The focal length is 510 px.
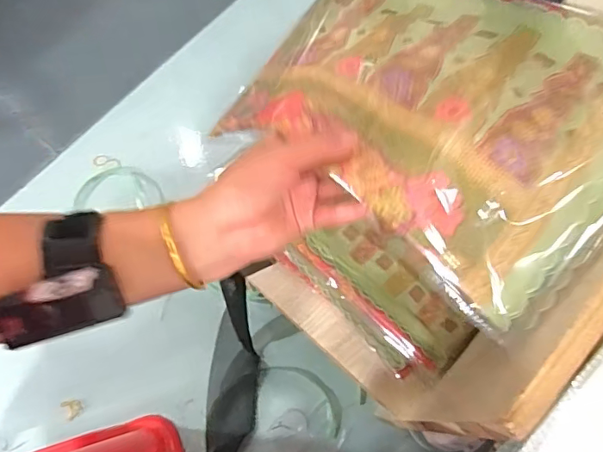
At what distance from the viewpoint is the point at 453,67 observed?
0.398 metres

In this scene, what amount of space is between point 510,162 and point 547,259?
0.075m

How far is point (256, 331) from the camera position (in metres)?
0.971

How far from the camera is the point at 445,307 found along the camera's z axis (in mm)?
595

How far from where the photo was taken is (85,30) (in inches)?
48.83

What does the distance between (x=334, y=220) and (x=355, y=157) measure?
5.0 cm

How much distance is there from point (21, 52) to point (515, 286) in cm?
127.4

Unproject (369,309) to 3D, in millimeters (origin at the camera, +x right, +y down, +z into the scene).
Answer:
(81, 99, 596)

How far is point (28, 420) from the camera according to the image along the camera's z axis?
3.077 feet

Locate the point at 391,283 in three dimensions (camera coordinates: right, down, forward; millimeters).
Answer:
(108, 69, 603)

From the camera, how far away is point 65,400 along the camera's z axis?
3.126 ft

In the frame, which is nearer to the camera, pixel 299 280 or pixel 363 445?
pixel 299 280

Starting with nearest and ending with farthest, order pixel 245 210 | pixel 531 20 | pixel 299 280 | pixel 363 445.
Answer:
1. pixel 245 210
2. pixel 531 20
3. pixel 299 280
4. pixel 363 445

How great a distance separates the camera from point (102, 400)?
3.130ft

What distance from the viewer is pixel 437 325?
59.6 centimetres

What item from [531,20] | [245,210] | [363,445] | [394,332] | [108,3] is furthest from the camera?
[108,3]

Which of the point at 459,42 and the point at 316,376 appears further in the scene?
the point at 316,376

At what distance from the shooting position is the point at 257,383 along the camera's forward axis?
0.933m

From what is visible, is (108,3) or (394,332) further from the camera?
(108,3)

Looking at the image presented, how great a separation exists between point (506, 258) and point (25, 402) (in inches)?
36.51

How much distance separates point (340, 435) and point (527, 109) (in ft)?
2.325

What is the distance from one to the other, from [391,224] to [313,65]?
0.176 metres

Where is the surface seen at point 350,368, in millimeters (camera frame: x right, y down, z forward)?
(61, 177, 630)
